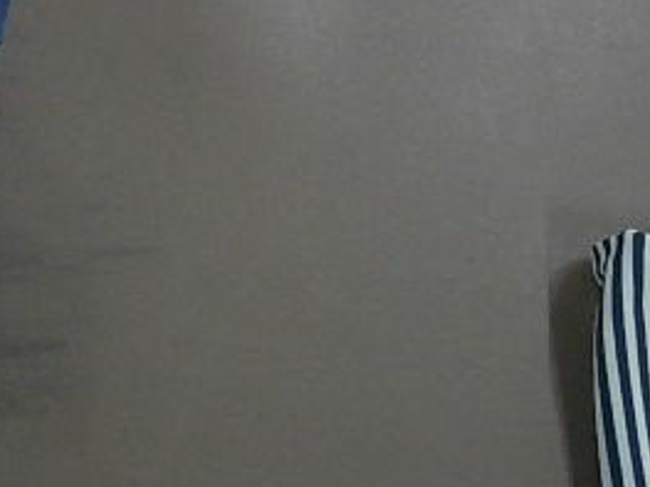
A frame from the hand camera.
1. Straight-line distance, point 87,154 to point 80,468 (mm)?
I'd say 82mm.
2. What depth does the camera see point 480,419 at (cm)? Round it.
Close to 32cm.
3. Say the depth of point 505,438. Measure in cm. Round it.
Roughly 32cm.
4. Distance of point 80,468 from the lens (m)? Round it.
About 0.29m.
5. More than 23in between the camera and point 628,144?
No.
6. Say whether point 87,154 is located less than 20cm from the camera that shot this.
No.
